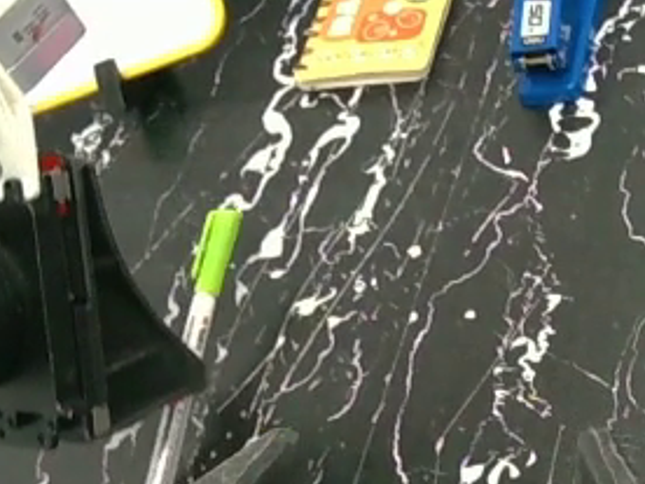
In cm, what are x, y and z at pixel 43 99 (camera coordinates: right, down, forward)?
(-16.0, -8.1, 58.5)

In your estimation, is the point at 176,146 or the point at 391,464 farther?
the point at 176,146

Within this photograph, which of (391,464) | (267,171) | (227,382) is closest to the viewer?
(391,464)

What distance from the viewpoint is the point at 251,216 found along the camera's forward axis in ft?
1.605

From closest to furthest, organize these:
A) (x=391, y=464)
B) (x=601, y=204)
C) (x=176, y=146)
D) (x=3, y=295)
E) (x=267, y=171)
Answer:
(x=3, y=295)
(x=391, y=464)
(x=601, y=204)
(x=267, y=171)
(x=176, y=146)

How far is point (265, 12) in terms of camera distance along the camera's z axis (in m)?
0.596

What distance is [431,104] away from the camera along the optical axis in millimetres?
481

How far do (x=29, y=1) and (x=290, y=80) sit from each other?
0.782 ft

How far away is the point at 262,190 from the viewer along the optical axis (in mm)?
498

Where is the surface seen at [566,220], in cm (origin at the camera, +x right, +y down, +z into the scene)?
(10.7, -1.0, 39.6)

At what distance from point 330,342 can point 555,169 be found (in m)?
0.129

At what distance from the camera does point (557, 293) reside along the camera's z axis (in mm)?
377

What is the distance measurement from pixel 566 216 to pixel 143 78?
0.303 metres

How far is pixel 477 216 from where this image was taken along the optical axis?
42.1cm

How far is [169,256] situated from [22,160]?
188 mm

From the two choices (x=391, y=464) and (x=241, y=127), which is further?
(x=241, y=127)

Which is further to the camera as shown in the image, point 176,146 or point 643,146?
point 176,146

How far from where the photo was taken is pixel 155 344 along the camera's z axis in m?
0.375

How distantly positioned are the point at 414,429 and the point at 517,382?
1.82 inches

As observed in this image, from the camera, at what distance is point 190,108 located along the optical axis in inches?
22.41

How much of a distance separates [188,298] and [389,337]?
11.9 centimetres

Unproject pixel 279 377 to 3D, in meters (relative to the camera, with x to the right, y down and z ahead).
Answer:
(-0.019, 0.061, 0.418)

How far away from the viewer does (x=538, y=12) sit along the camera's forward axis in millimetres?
429
